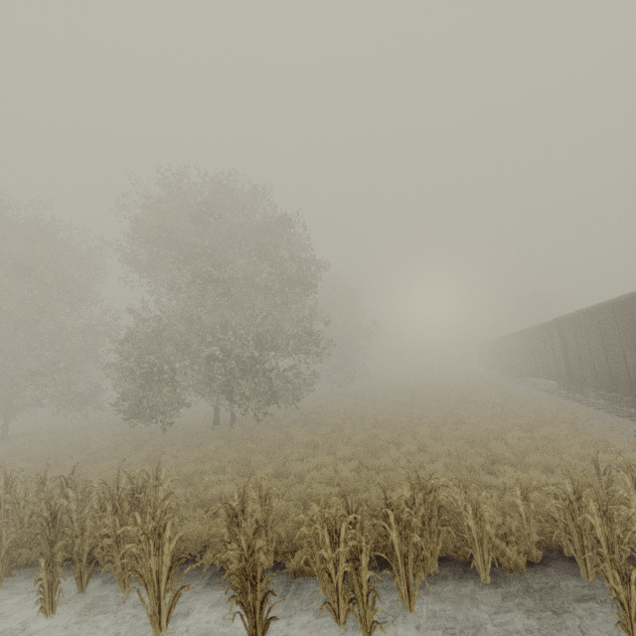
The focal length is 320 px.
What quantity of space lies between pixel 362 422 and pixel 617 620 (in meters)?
14.0

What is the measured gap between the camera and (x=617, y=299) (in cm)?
1157

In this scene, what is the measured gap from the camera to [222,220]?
18125mm

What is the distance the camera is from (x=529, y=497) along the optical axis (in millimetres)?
6258

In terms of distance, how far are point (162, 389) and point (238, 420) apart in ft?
25.0

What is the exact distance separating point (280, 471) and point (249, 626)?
713cm

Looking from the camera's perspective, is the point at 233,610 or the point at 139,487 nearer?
the point at 233,610

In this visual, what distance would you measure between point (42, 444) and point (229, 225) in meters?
19.2

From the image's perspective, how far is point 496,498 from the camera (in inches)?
305

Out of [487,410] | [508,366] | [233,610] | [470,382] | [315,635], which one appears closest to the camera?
[315,635]

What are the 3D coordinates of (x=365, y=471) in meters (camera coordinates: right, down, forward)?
(1.46, 4.74, 9.82)

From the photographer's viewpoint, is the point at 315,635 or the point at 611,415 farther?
the point at 611,415

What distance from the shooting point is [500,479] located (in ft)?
27.6

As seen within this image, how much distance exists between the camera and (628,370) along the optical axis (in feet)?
38.8

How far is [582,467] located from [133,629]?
38.4 ft

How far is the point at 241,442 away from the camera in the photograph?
15852 mm

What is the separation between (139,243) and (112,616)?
19.7 metres

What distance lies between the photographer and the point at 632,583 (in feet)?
13.6

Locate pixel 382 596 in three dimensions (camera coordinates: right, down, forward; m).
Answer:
(1.10, 4.78, 5.46)

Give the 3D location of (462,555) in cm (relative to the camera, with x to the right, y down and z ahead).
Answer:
(284, 466, 625)

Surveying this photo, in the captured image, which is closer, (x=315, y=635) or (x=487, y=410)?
(x=315, y=635)

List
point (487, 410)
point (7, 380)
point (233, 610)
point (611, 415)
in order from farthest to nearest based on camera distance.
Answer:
point (7, 380) → point (487, 410) → point (611, 415) → point (233, 610)
